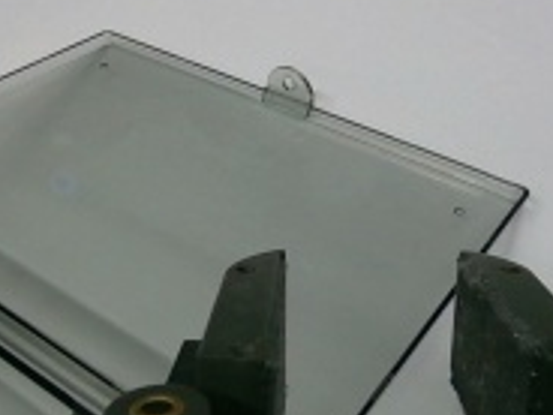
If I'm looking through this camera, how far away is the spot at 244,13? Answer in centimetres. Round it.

~28 cm

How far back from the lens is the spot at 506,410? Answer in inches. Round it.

~3 in

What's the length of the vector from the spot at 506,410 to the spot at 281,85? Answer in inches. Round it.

~7 in

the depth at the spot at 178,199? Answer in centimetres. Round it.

~22 cm

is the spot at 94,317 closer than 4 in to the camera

No

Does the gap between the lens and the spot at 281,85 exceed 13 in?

No

